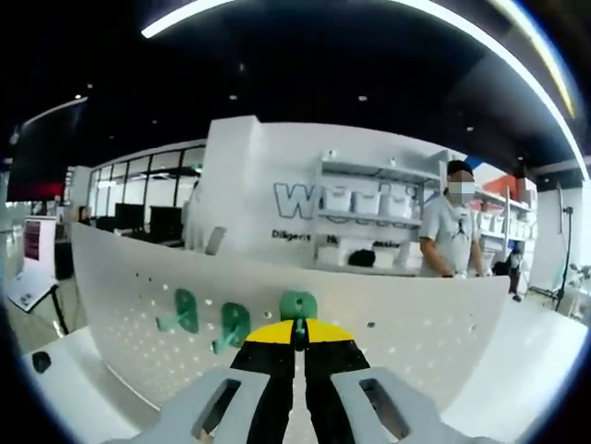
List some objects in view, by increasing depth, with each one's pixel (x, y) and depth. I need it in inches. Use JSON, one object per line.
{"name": "white storage bin", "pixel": [394, 205], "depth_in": 74.6}
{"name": "white storage bin", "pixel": [338, 199], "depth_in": 76.6}
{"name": "white storage bin", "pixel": [363, 203], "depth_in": 76.7}
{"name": "white storage bin", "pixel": [384, 259], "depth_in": 81.4}
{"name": "black bag", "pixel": [364, 258], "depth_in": 81.6}
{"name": "white storage bin", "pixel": [334, 255], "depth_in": 83.8}
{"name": "metal shelving rack", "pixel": [325, 167], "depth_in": 86.1}
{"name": "black computer monitor", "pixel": [165, 222], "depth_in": 106.1}

